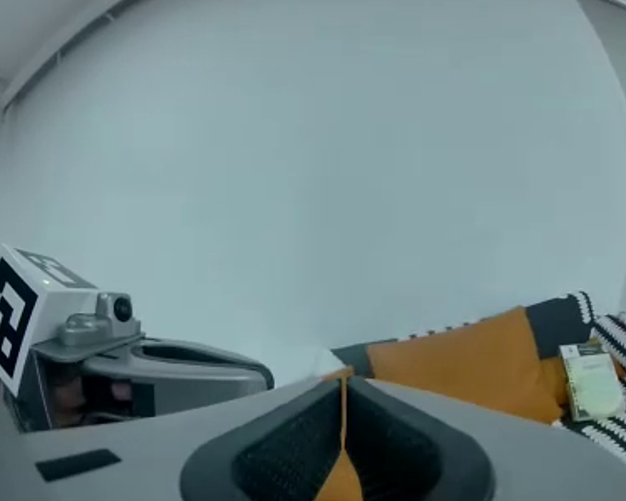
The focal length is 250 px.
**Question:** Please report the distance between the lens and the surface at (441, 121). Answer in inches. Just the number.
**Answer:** 31.0

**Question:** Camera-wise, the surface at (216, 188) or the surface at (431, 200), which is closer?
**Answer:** surface at (431, 200)

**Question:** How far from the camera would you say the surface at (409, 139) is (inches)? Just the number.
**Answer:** 31.8

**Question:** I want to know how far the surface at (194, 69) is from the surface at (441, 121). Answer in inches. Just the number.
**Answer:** 41.9

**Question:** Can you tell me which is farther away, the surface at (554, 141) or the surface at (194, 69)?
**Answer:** surface at (194, 69)

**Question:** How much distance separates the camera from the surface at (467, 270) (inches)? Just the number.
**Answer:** 30.7

